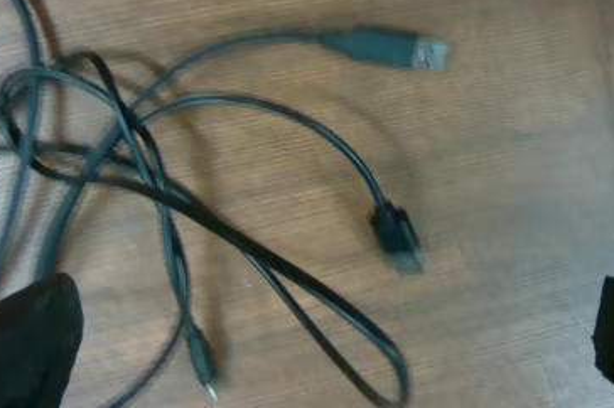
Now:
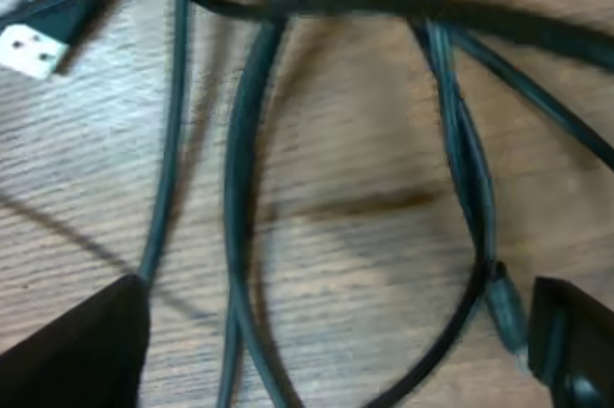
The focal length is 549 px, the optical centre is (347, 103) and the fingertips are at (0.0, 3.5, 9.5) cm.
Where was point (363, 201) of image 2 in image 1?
[124, 293]
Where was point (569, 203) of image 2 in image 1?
[243, 294]
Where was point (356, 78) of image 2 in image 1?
[127, 219]
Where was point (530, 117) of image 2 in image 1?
[224, 247]
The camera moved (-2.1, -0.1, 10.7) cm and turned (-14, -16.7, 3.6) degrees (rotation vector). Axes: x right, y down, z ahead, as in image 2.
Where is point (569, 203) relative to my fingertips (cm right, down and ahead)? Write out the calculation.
Same point in image 1: (243, 294)
Lens distortion: small
Without the rotation = (243, 294) rotated by (14, 16.7, -3.6) degrees = (414, 152)
Parallax in x = 414 - 569 = -155 px
Pixels from centre = 414 - 347 = 67 px
Depth = (focal length · move right - pixels from centre · move ahead) / parallax = (549 · (-2.1) - 67 · 10.7) / (-155) = (-1152.9 - 716.9) / (-155) = -1869.8 / (-155) = 12.1 cm
Right of the camera = (x - centre x) · depth / focal length = (569 - 347) · 12.1 / 549 = 4.9 cm
Down from the camera = (y - centre y) · depth / focal length = (203 - 103) · 12.1 / 549 = 2.2 cm
Offset = (right, down, depth) - fingertips = (4.9, 2.2, 12.1) - (0.0, 3.5, 9.5) = (4.9, -1.3, 2.6) cm
If I closed now, would that point be between the fingertips? no
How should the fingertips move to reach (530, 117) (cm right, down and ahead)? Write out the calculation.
Same point in image 1: (224, 247)
Lens distortion: small
Without the rotation = (224, 247) rotated by (14, 16.7, -3.6) degrees = (393, 110)
Parallax in x = 393 - 530 = -137 px
Pixels from centre = 393 - 347 = 46 px
Depth = (focal length · move right - pixels from centre · move ahead) / parallax = (549 · (-2.1) - 46 · 10.7) / (-137) = (-1152.9 - 492.2) / (-137) = -1645.1 / (-137) = 12.0 cm
Right of the camera = (x - centre x) · depth / focal length = (530 - 347) · 12.0 / 549 = 4.0 cm
Down from the camera = (y - centre y) · depth / focal length = (117 - 103) · 12.0 / 549 = 0.3 cm
Offset = (right, down, depth) - fingertips = (4.0, 0.3, 12.0) - (0.0, 3.5, 9.5) = (4.0, -3.2, 2.5) cm
If I closed now, would that point be between the fingertips? no
